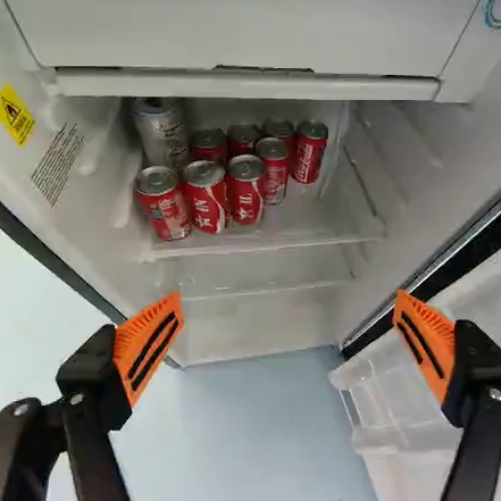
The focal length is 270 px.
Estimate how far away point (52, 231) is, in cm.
22.0
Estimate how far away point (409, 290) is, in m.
0.44
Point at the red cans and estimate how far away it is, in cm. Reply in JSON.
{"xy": [206, 197], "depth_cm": 36.9}
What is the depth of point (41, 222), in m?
0.21
